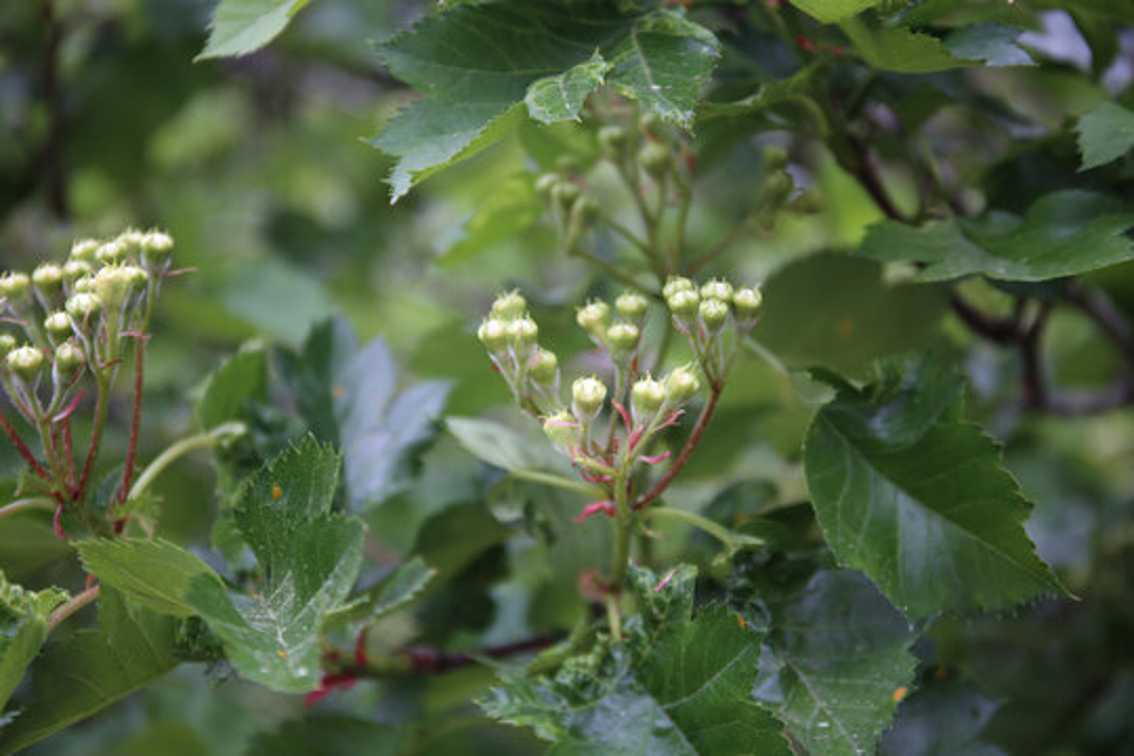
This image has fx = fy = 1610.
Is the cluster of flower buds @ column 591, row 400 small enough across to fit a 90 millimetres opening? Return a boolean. true
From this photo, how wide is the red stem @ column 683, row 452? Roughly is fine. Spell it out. two millimetres
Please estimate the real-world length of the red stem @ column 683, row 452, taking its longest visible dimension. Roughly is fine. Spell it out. twenty-five millimetres
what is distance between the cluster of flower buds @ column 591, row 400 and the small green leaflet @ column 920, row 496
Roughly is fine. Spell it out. sixty-three millimetres
